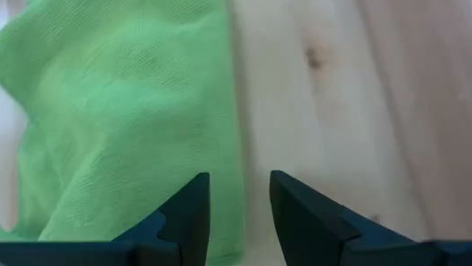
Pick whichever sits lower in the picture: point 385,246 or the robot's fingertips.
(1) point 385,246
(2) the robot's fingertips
1
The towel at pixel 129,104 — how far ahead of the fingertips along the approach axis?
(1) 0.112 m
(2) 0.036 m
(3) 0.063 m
2
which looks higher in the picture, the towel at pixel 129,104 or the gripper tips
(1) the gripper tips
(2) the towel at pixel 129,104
2
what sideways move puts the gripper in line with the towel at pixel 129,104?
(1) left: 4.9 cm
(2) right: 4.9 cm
1
